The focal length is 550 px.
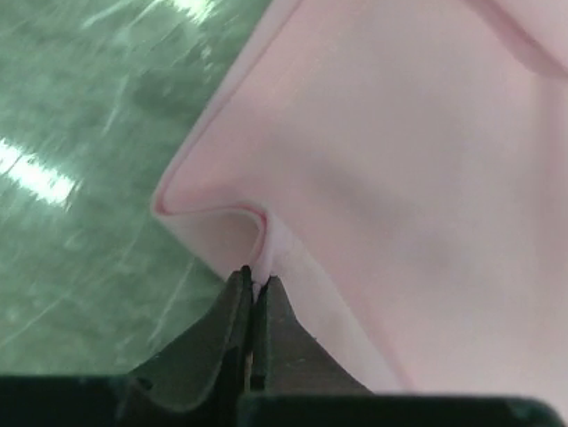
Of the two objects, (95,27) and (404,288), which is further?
(404,288)

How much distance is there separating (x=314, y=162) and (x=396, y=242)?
0.048m

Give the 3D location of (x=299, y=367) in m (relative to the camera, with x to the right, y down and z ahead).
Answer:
(0.002, 0.024, 0.083)

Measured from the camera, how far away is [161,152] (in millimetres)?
187

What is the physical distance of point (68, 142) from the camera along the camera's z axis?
18.0cm

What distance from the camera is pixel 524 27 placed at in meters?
0.192

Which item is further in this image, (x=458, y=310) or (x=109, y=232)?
(x=458, y=310)

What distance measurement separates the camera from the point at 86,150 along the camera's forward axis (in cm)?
18.2

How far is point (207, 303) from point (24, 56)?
0.105 metres

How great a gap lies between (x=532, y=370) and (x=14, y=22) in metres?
0.246

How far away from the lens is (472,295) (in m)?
0.229

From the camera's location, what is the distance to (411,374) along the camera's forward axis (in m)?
0.234

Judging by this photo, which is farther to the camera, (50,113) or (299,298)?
(299,298)

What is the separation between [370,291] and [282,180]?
2.36 inches

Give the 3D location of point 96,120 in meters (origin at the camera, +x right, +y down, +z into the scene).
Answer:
(-0.062, -0.031, 0.180)

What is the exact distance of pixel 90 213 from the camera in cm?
18.7

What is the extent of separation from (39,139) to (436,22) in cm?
14.2

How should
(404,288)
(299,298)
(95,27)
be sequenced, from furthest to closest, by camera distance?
(404,288), (299,298), (95,27)

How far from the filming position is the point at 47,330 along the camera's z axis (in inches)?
7.68

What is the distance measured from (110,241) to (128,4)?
0.260ft

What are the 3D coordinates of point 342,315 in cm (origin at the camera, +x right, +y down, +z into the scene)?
(2.4, 4.1, 21.9)

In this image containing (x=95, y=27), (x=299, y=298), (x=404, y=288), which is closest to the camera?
(x=95, y=27)

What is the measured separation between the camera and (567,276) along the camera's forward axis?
0.229 m
